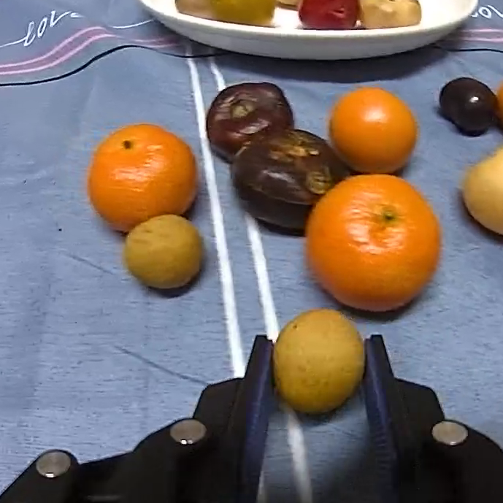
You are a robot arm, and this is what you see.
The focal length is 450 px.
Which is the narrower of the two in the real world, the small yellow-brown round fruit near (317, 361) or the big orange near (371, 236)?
the small yellow-brown round fruit
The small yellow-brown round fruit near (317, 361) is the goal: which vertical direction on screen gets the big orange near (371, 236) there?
down
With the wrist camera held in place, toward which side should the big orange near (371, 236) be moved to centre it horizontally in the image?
left
